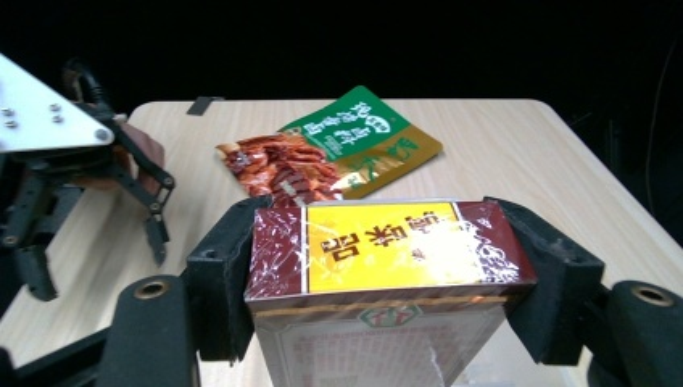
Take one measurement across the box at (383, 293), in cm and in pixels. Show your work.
Real size ≈ 6.0 cm
Edge pixels: (245, 293), (525, 293)
Apparent size = 525 - 245 = 280 px
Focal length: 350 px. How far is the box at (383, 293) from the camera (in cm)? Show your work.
Depth = focal length · real size / apparent size = 350 · 6.0 / 280 = 7.5 cm
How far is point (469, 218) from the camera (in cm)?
8.3
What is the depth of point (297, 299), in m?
0.069
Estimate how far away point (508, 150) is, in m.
0.447
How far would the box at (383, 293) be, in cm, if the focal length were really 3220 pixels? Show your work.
Depth = focal length · real size / apparent size = 3220 · 6.0 / 280 = 69.0 cm
